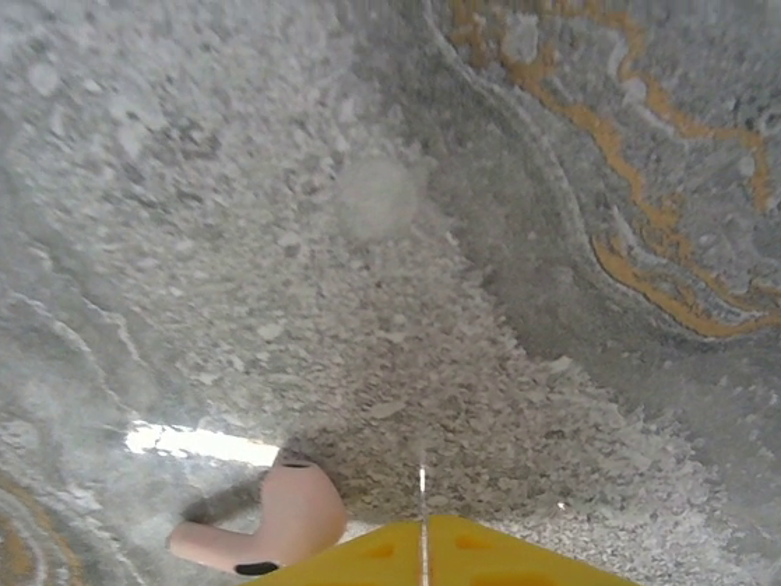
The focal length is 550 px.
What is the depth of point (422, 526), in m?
0.09
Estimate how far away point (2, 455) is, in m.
0.09
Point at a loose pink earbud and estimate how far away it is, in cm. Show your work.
Pixel: (268, 522)
Edges: (209, 567), (332, 482)
Span in the image = sqrt((332 - 209)**2 + (567 - 482)**2) = 150 px
True span ~ 2.7 cm
Distance = focal length * true span / span in the image = 550 * 2.7 / 150 = 9.9 cm
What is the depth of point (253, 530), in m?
0.10
